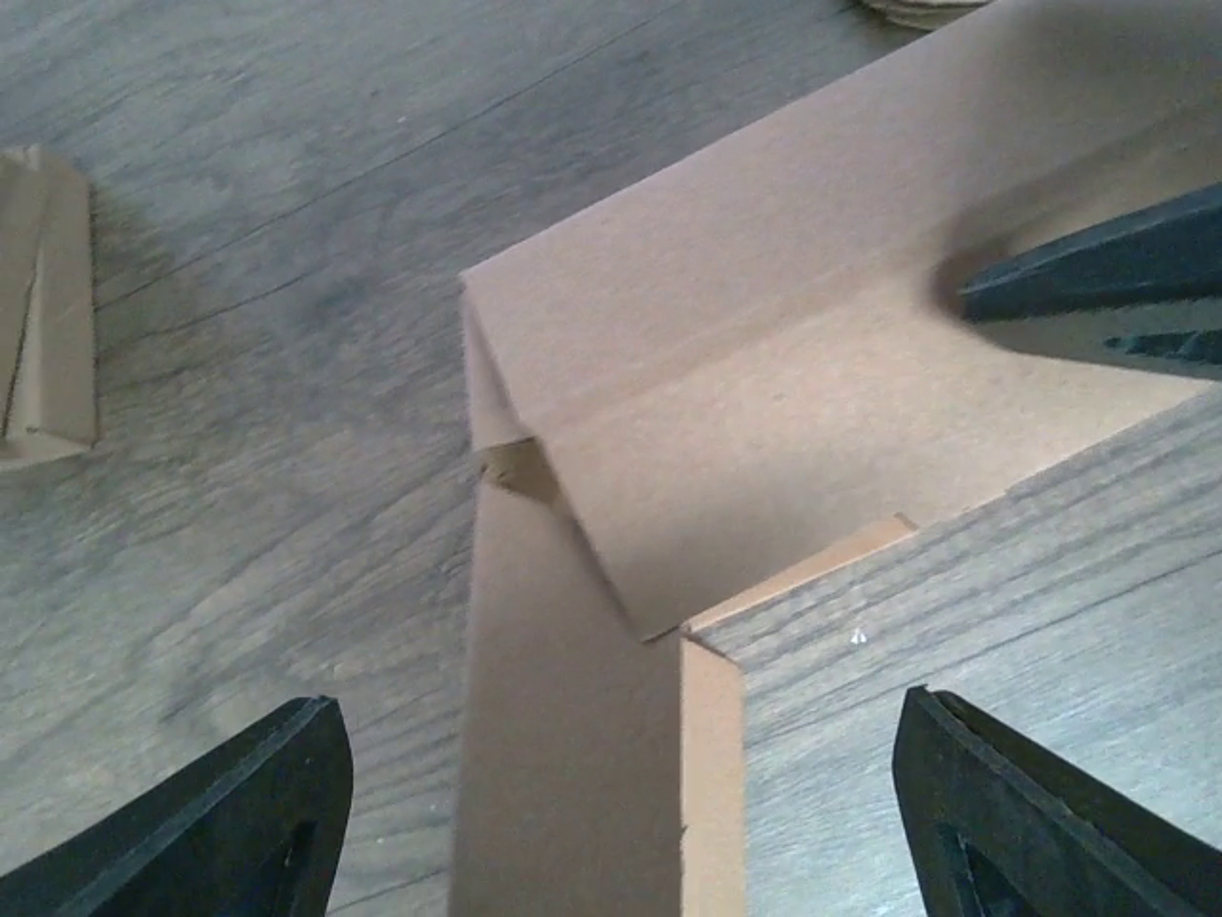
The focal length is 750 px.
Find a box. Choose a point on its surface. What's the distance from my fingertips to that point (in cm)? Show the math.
Where the fingertips would meet: pixel (623, 737), depth ≈ 9.5 cm
Box: pixel (48, 411), depth ≈ 31.1 cm
Forward = object depth - fingertip depth = 31.1 - 9.5 = 21.6 cm
Right of the fingertips ≈ -24.0 cm
Down from the fingertips ≈ -5.7 cm
Total distance = sqrt(forward^2 + right^2 + down^2) = sqrt(21.6^2 + (-24.0)^2 + (-5.7)^2) = 32.8 cm
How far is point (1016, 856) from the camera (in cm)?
6.7
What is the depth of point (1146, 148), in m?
0.092
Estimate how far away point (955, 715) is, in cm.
8.2
